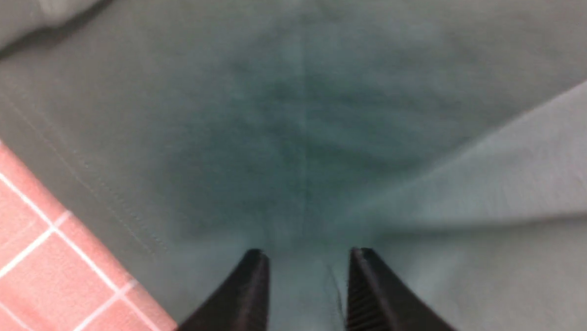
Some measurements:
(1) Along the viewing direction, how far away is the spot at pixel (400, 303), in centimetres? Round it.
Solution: 9
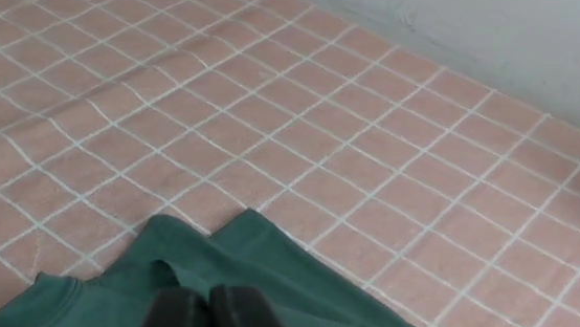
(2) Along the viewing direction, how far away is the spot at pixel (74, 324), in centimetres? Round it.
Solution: 53
